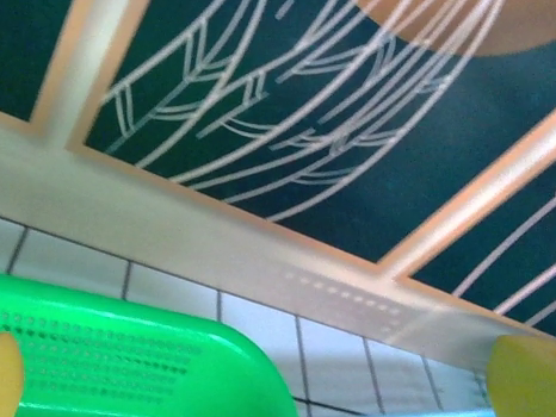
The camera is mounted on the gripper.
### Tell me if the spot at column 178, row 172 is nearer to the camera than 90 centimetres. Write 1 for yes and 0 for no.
1

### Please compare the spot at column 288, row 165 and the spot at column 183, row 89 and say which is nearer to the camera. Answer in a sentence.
The spot at column 183, row 89 is the nearer one.

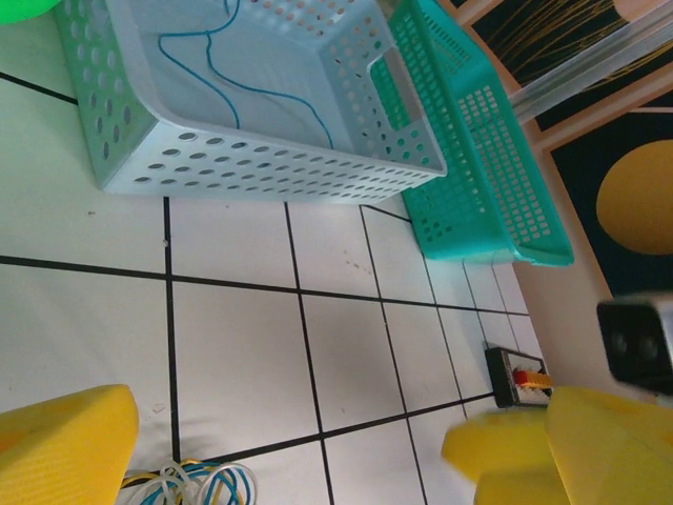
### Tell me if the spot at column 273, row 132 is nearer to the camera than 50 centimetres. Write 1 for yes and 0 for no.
1

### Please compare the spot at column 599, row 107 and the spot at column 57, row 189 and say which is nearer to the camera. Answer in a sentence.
The spot at column 57, row 189 is the nearer one.

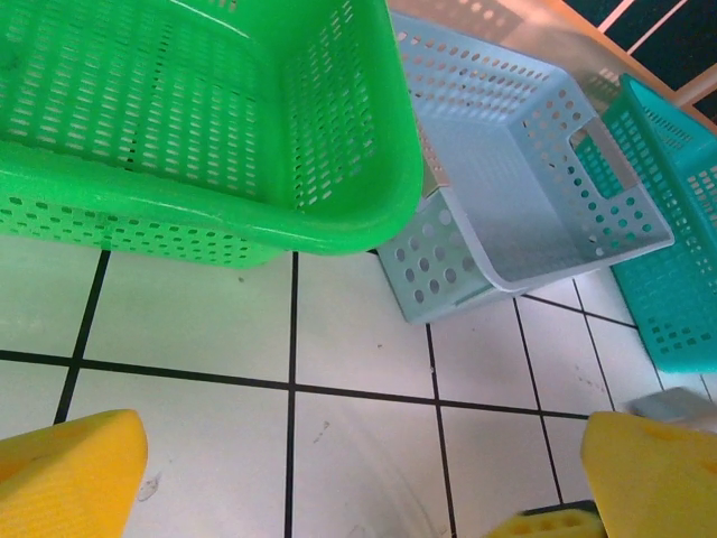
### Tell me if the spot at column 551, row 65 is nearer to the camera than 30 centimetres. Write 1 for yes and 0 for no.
0

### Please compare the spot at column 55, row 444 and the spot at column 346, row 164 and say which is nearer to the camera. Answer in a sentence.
The spot at column 55, row 444 is the nearer one.

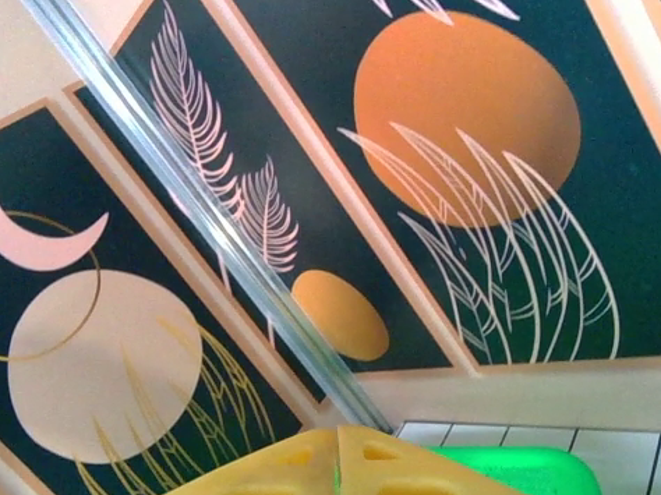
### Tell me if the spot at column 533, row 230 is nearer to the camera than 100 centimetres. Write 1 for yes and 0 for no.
1

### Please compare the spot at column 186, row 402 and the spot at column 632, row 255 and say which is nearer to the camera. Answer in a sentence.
The spot at column 632, row 255 is the nearer one.

